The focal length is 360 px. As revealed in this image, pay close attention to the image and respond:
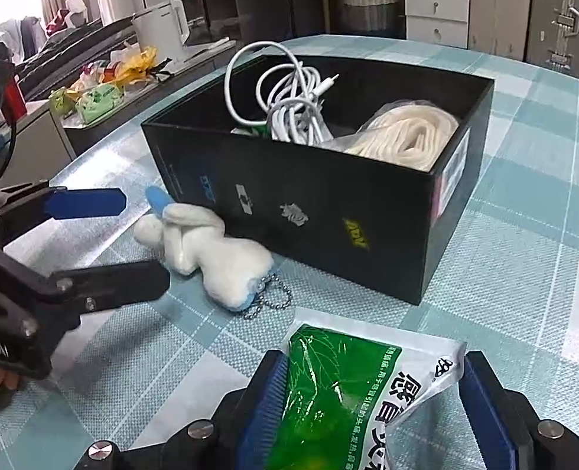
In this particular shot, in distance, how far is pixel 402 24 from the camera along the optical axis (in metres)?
1.798

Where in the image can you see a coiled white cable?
(293, 110)

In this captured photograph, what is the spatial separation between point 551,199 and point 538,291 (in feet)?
0.283

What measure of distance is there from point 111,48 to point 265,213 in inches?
77.11

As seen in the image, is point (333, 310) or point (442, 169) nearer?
point (442, 169)

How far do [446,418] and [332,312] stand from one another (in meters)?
0.073

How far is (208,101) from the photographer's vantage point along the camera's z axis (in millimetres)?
237

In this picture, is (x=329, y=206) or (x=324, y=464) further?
(x=329, y=206)

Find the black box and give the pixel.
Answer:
(333, 221)

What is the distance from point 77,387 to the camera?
0.166 metres

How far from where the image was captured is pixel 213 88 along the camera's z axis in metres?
0.237

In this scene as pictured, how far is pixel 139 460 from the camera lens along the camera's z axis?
0.070 metres

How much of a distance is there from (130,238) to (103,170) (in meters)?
0.151

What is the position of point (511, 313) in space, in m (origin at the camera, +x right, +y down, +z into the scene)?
(0.104, 0.037, 0.145)

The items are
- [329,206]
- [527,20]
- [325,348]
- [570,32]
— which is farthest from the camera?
[527,20]

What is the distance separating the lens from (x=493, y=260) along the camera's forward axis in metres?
0.170

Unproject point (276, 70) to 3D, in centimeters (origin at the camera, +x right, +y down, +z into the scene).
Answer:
(-1.5, -12.7, 26.3)

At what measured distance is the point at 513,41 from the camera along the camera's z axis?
134.2 centimetres

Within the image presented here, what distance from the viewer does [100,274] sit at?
13.3 cm
